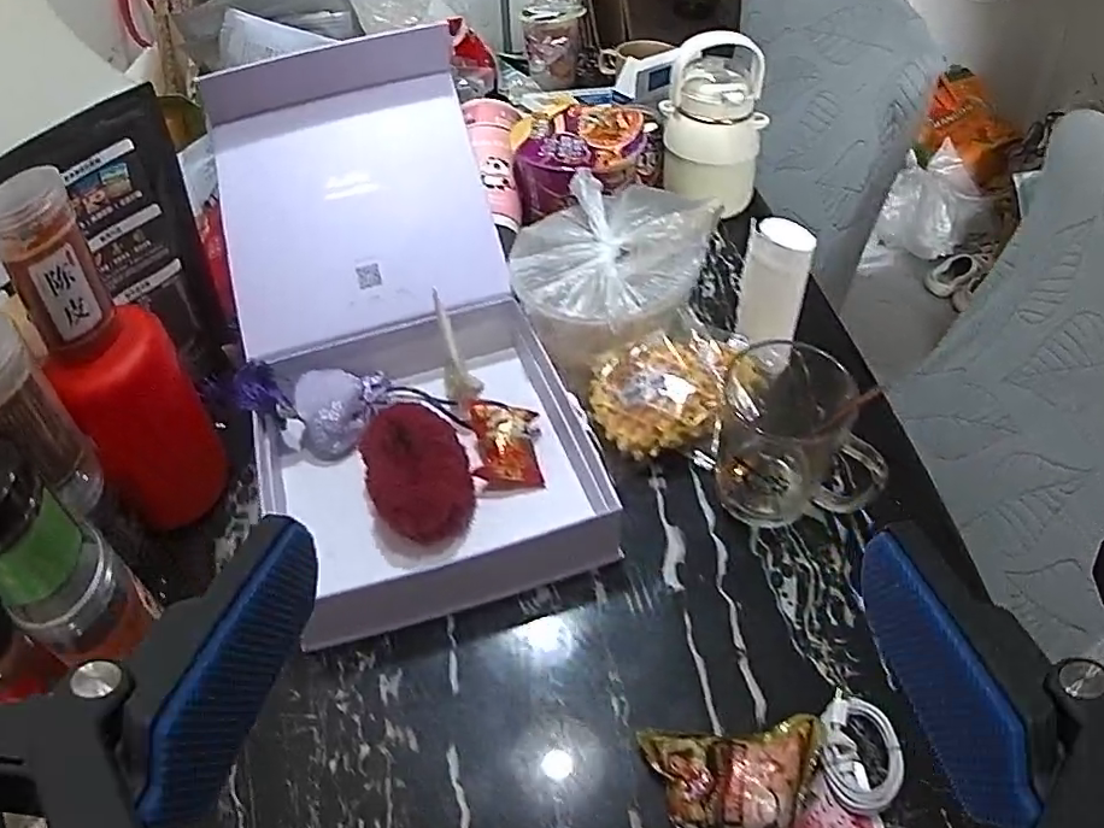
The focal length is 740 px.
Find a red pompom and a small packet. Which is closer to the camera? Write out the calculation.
Red pompom: pixel (421, 489), depth ≈ 46.5 cm
Small packet: pixel (737, 788), depth ≈ 32.2 cm
Depths: 32.2 < 46.5
Closer to the camera: small packet
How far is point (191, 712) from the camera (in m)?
0.068
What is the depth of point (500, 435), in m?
0.517
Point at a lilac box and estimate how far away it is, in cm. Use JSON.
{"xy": [347, 178], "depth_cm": 59.5}
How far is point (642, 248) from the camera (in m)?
0.565
